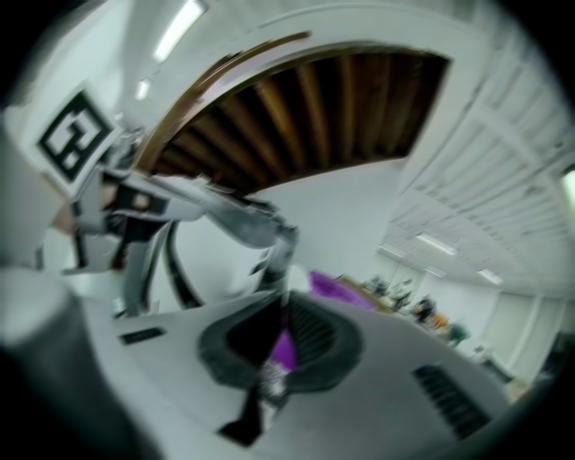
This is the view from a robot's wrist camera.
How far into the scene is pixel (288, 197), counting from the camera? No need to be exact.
171 centimeters.
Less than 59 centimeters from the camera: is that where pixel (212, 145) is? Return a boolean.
False
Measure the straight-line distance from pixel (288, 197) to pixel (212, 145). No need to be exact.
105 centimeters.
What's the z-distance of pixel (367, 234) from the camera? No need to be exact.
140 centimeters.
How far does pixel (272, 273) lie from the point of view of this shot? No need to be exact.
111 centimeters.
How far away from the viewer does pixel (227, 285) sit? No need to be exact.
43 centimeters.
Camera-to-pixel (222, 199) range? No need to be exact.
46 centimeters.
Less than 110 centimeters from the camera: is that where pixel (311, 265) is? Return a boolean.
False
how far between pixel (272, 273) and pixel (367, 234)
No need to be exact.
111 centimeters.
